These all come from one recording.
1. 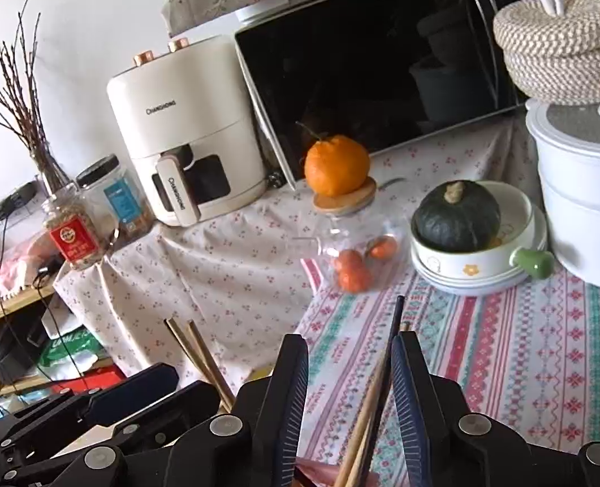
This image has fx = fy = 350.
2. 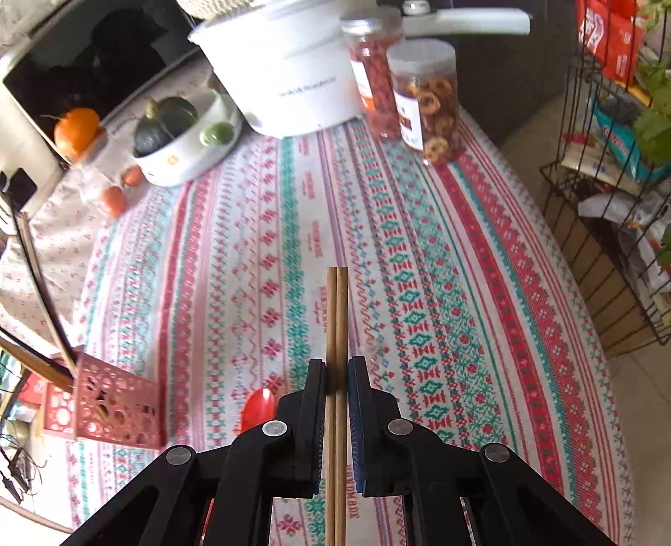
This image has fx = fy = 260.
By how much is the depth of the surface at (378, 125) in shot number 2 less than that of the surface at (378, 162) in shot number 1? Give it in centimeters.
34.2
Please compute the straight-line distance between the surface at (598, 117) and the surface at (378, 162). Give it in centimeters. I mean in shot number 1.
36.5
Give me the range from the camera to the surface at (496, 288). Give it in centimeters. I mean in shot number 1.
43.1
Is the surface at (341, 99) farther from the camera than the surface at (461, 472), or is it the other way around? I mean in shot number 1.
surface at (341, 99)
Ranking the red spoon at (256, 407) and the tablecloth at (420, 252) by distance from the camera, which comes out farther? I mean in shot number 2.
tablecloth
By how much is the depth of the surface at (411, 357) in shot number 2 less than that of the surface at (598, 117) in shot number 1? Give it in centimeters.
12.3
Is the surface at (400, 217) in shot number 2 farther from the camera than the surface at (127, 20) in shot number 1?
no
